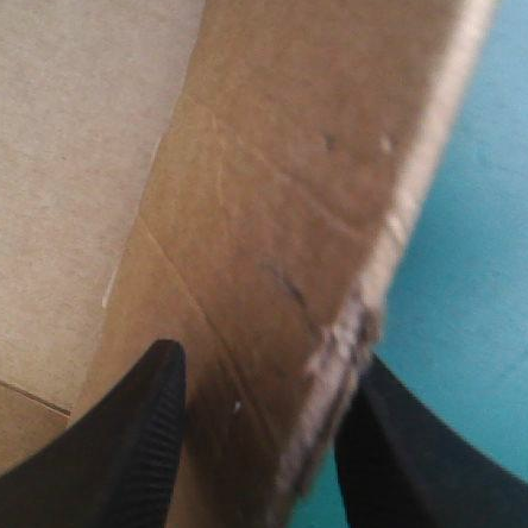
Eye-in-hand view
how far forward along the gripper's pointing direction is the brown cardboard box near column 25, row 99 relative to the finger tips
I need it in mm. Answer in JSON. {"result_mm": 90}
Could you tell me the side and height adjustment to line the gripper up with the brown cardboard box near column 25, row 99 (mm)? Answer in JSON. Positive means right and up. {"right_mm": -75, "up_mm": 45}
